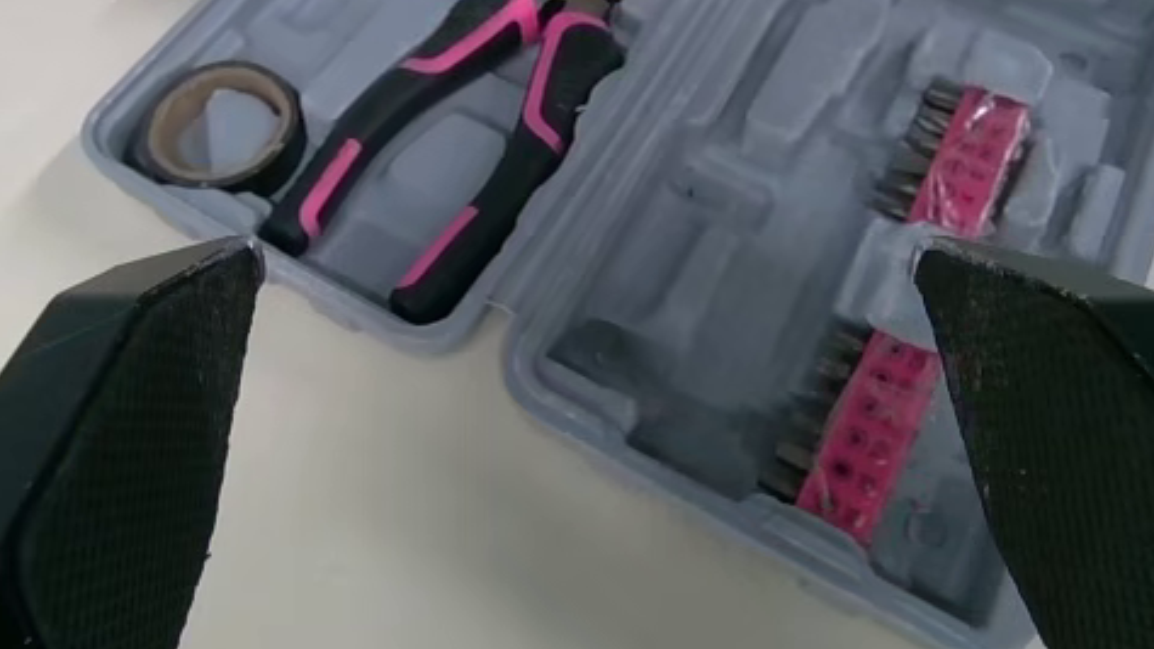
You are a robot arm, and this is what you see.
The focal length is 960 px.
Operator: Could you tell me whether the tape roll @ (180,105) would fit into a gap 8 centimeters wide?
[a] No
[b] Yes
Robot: b
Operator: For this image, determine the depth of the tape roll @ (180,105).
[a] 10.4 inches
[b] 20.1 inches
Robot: a
